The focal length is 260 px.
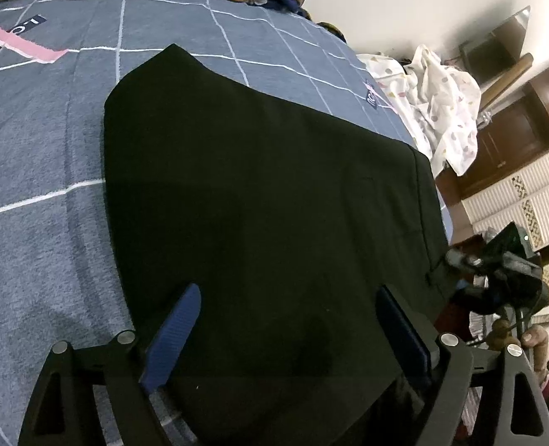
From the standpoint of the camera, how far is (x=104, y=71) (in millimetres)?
134

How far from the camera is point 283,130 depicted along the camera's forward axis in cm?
19.4

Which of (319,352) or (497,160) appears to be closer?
(319,352)

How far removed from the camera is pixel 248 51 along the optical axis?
0.822 feet

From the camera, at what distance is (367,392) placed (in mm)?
143

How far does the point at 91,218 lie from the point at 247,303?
0.096 metres

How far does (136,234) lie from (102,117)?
82 millimetres

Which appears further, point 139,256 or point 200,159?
point 200,159

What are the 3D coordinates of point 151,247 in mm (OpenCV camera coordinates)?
(-63, 13, 120)

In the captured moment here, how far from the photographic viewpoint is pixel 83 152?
0.372 ft

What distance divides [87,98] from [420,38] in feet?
4.006

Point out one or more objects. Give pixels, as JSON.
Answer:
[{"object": "blue checked bedsheet", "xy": [27, 166]}]

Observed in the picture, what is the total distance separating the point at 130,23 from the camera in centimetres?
16.2

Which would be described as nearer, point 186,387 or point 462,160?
point 186,387

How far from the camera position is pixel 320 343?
148 mm

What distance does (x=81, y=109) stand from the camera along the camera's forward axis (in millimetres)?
117

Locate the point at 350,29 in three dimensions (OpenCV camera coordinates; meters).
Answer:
(0.253, -0.660, 0.662)

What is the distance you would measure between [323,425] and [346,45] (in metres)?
0.762
